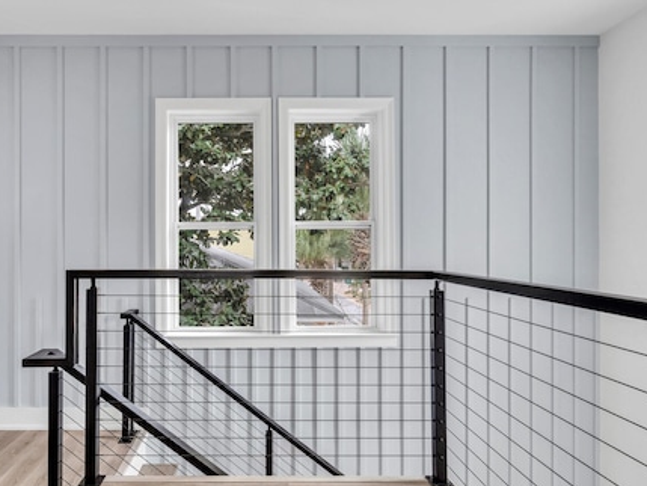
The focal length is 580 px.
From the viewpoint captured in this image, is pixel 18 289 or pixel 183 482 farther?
pixel 18 289

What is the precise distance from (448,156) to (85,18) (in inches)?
98.8

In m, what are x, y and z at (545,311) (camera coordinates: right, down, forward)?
(1.47, 0.46, 4.04)

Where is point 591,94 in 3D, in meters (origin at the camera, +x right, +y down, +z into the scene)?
(1.80, -1.00, 4.12)

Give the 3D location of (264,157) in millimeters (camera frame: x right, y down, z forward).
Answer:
(-401, -573, 3880)

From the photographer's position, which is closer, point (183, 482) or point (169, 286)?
point (183, 482)

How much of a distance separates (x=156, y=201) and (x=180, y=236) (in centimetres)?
30

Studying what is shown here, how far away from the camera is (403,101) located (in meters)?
3.99

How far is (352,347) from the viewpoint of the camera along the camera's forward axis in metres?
3.90

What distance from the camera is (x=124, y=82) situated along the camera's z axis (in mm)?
3779

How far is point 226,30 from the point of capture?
376 centimetres

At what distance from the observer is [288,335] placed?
12.6ft

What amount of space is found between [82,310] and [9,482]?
3.69ft

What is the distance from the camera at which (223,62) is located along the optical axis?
385cm

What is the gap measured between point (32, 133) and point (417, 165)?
259cm

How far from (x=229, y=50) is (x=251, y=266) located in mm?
1457

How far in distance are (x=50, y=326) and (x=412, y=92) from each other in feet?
9.50

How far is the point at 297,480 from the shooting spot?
2332 mm

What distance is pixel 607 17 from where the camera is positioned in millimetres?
3788

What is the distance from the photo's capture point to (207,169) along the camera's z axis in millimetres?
3942

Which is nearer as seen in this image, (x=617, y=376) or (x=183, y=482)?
(x=183, y=482)
